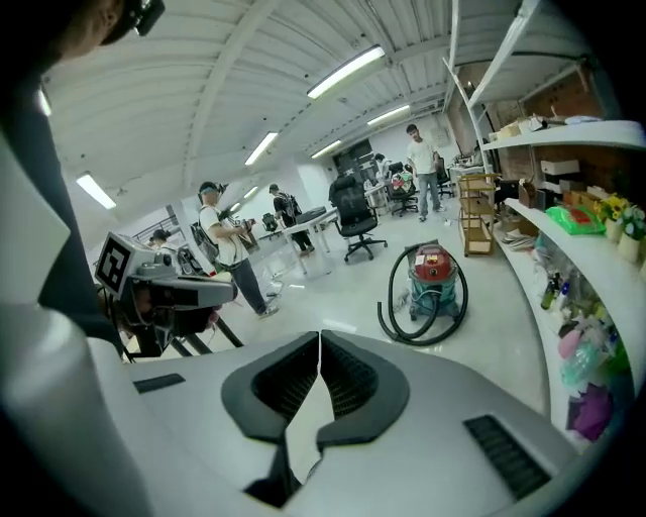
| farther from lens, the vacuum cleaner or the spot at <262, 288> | the spot at <262, 288> |
